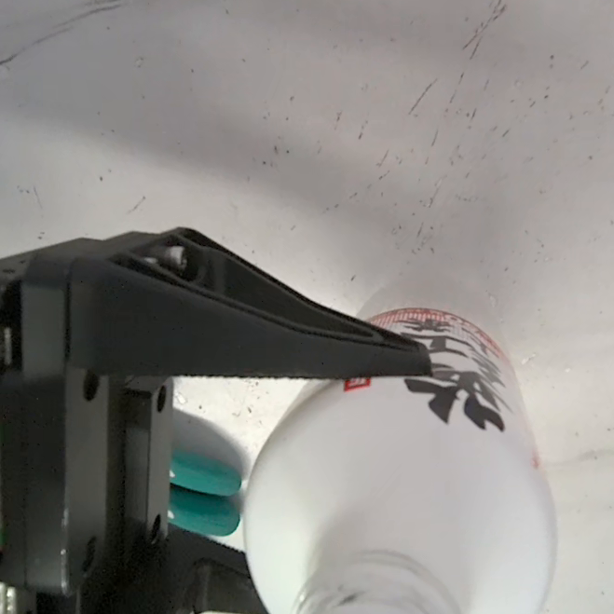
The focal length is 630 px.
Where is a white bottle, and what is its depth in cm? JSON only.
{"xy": [399, 514], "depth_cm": 12.5}
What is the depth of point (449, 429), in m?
0.136
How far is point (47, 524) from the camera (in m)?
0.137
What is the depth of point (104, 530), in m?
0.159
